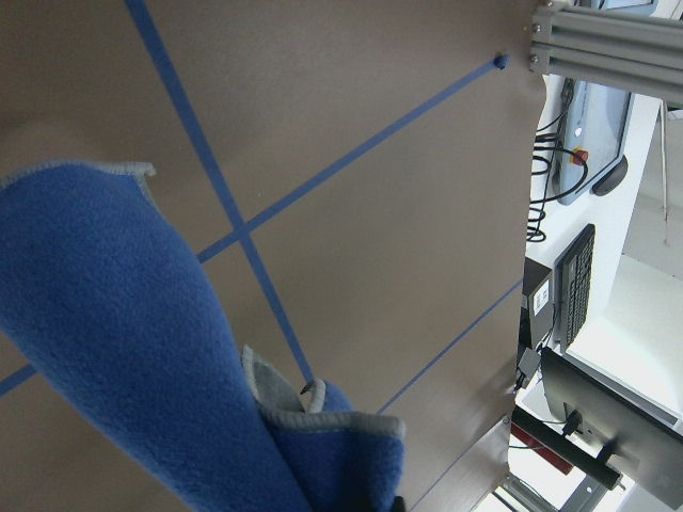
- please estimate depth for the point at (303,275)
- About 46cm.
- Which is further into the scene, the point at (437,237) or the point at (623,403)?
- The point at (623,403).
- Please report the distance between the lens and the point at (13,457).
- About 34cm.
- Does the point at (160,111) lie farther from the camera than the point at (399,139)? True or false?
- False.
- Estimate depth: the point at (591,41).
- About 47cm.
